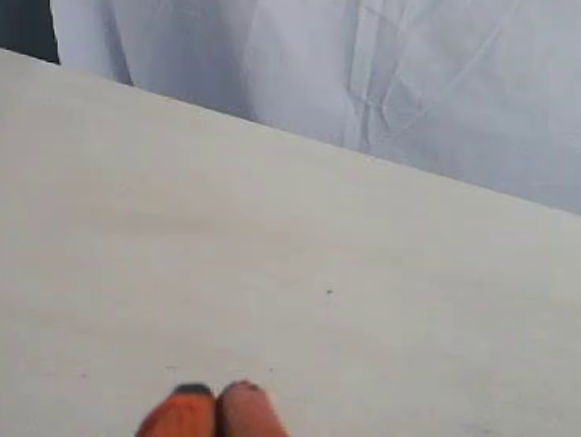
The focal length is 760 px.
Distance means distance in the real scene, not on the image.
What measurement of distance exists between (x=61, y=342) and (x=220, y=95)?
0.464 m

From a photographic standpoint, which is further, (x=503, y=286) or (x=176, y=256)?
(x=503, y=286)

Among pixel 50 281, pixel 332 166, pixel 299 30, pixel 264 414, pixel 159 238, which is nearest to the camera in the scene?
pixel 264 414

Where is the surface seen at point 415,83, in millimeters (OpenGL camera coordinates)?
(117, 128, -750)

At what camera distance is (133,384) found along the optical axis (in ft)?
1.087

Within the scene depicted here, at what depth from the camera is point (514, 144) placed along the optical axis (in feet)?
2.523

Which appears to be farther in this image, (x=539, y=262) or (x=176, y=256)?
(x=539, y=262)

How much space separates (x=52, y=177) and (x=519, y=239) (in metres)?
0.321

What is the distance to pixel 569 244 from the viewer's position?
567 millimetres

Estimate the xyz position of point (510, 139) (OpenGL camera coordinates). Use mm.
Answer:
(209, 75, -767)

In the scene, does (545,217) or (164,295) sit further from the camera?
(545,217)

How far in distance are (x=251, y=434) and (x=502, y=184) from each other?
2.384 ft

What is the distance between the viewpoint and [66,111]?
0.542 metres

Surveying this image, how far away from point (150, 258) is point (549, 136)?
0.482 metres

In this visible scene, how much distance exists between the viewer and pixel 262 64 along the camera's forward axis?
0.746 metres

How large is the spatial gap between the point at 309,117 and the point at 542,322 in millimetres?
364

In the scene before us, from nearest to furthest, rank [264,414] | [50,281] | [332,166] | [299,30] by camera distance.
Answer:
[264,414], [50,281], [332,166], [299,30]

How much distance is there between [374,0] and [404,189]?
22.6 cm

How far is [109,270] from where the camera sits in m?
0.396

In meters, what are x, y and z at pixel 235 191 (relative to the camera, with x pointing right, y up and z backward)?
(-0.036, 0.018, -0.506)

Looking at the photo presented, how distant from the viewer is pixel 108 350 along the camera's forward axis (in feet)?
1.132

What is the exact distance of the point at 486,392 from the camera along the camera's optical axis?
0.397 m

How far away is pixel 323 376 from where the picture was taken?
371mm
